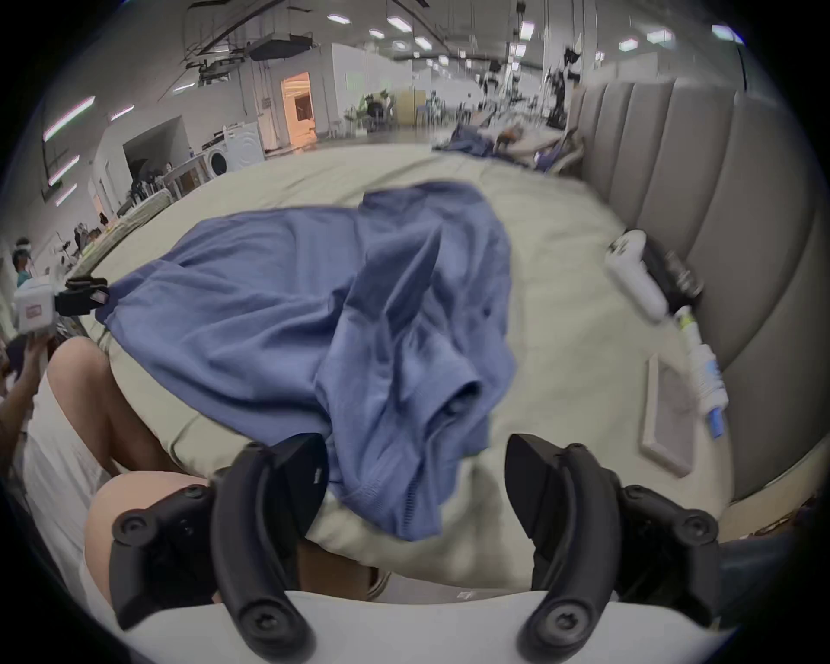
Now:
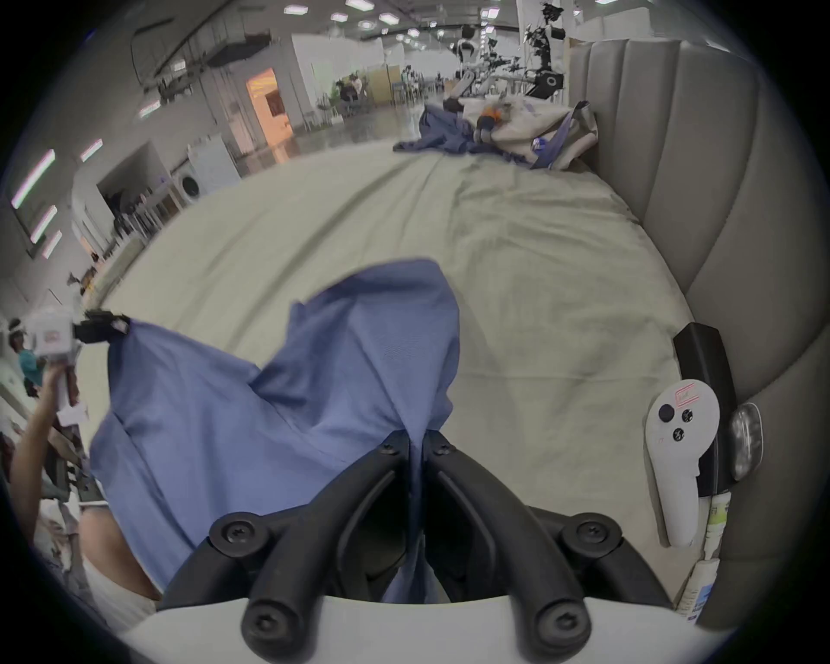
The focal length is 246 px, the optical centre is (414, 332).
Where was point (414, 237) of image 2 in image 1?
hidden
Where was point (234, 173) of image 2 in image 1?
[262, 159]
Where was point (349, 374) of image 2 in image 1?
[437, 204]
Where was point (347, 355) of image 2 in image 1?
[434, 199]
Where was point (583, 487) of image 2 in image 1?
[572, 264]
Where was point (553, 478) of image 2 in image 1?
[553, 256]
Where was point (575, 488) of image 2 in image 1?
[567, 263]
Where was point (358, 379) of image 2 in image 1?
[443, 204]
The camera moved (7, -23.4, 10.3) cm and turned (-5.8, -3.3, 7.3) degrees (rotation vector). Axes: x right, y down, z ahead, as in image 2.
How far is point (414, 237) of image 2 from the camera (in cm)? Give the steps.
Same point in image 1: hidden, so can't triangulate
Depth by eye ≈ 28.2 cm
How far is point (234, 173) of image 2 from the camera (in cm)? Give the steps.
Same point in image 1: (262, 159)
Lens distortion: too large to triangulate
Depth by eye ≈ 210.9 cm
